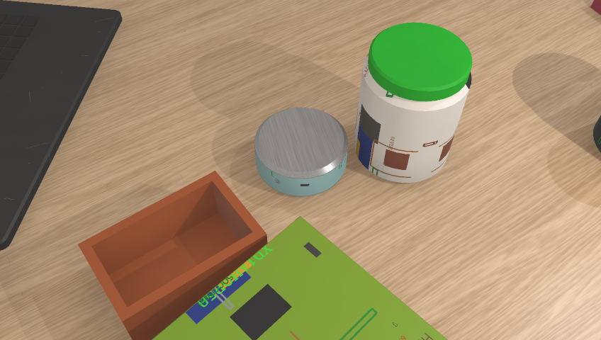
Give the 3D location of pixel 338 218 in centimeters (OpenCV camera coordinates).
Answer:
(3.3, 4.3, 51.3)

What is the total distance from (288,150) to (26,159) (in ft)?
0.796

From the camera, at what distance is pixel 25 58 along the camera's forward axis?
621 mm

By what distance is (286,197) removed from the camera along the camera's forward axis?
527 mm

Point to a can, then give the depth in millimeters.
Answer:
(301, 151), 514 millimeters

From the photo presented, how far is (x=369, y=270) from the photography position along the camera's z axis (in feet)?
1.580

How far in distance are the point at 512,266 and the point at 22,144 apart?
45.5cm

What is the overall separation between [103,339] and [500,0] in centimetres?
58.2

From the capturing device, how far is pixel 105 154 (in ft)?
1.823

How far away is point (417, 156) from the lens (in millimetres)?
501

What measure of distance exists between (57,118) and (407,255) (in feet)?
1.171

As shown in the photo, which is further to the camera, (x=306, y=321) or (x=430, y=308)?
(x=430, y=308)

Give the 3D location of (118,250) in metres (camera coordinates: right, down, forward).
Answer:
(-0.144, 0.064, 0.460)

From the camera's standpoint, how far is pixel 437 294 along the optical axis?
0.469 metres

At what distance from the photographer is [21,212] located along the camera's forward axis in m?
0.505

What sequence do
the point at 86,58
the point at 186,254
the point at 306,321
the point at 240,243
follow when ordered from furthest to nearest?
the point at 86,58 > the point at 186,254 > the point at 240,243 > the point at 306,321

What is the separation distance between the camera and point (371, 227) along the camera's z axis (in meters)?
0.507

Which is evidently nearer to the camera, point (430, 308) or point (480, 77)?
point (430, 308)
